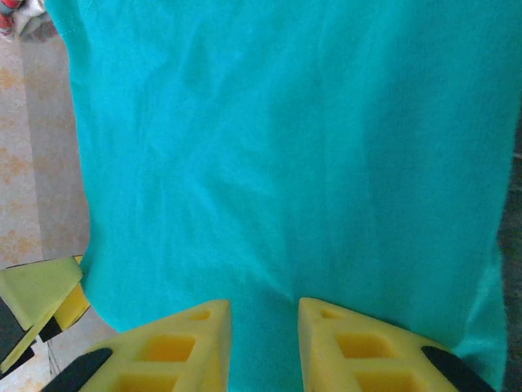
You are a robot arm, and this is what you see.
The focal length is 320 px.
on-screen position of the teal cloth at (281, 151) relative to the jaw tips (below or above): above
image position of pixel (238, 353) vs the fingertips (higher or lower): lower
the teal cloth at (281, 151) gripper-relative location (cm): 0.5 right / 4.2 up / 2.3 forward
